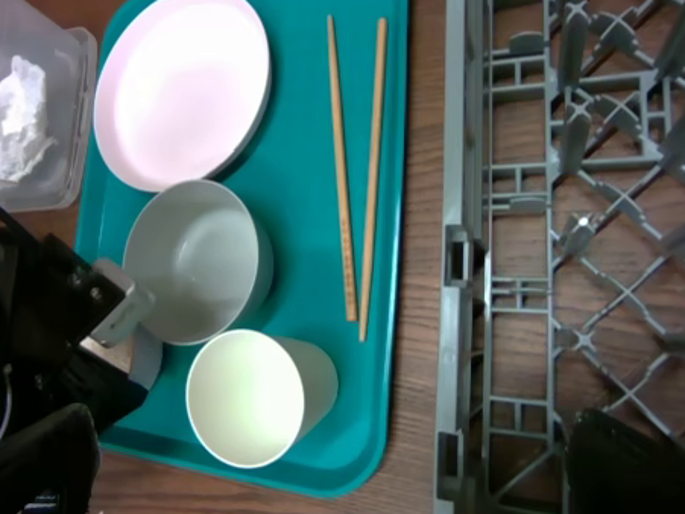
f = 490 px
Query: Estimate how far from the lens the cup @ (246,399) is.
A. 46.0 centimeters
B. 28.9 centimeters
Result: B. 28.9 centimeters
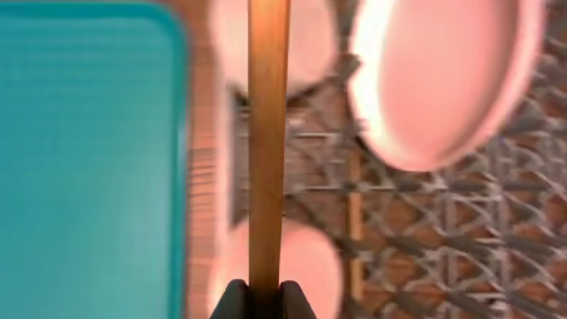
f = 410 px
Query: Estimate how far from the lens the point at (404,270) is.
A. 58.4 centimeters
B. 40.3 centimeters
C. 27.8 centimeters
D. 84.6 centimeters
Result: B. 40.3 centimeters
